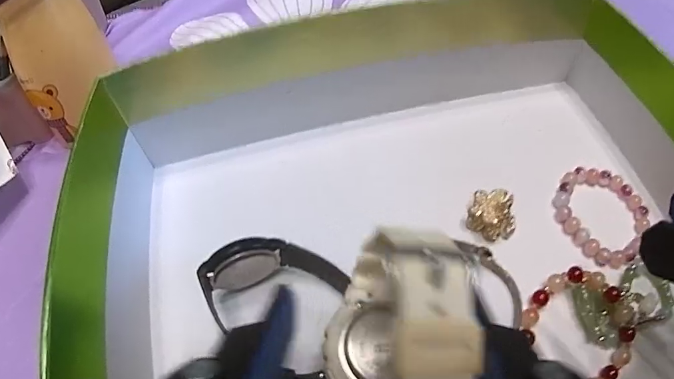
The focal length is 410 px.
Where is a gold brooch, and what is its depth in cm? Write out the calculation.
Position in the image: (491, 218)
Opposite edges: (487, 192), (492, 242)
Size in pixels = √((492 − 487)² + (242 − 192)²) = 50 px
True size ≈ 2.3 cm
Depth = focal length × true size ÷ size in pixels = 410 × 2.3 ÷ 50 = 18.9 cm
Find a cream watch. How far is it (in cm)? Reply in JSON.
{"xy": [405, 341], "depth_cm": 8.9}
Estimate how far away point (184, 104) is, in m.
0.187
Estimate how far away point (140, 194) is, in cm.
18.8
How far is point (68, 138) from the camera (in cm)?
22.5
